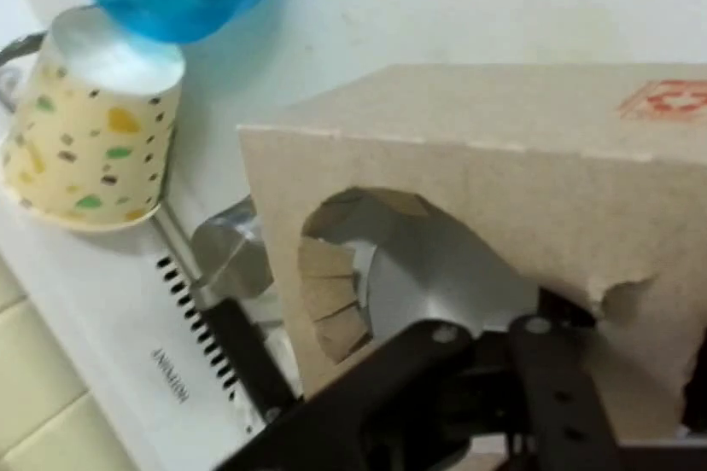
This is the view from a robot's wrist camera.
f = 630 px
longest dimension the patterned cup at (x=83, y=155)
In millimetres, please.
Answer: Approximately 115 millimetres
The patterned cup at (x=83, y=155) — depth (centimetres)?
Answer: Approximately 32.2 centimetres
